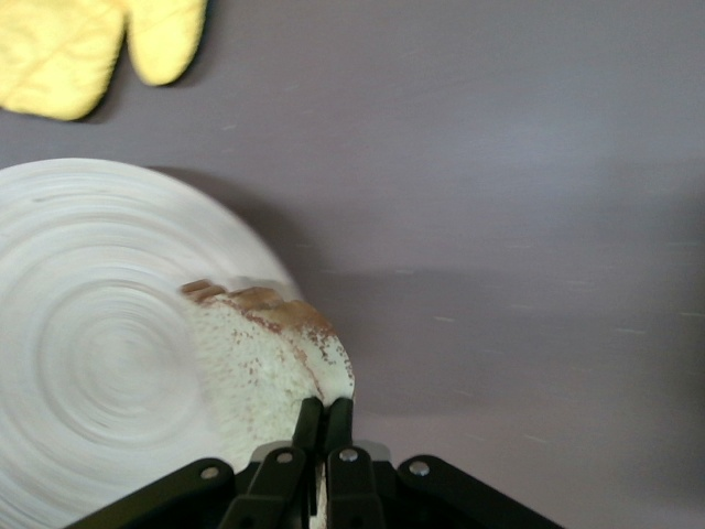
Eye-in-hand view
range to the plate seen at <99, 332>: 31.2 centimetres
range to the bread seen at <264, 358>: 16.5 centimetres
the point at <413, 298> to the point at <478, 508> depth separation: 22.2 centimetres
